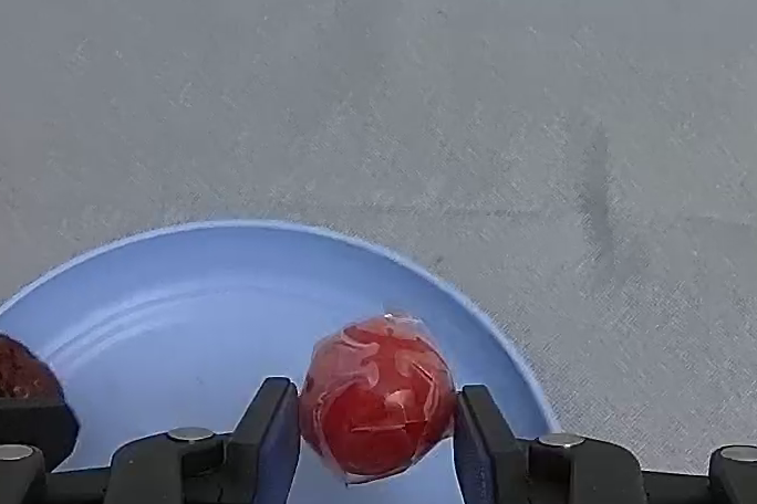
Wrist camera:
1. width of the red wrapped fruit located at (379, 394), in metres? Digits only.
0.027
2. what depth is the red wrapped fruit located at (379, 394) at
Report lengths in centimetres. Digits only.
13.2
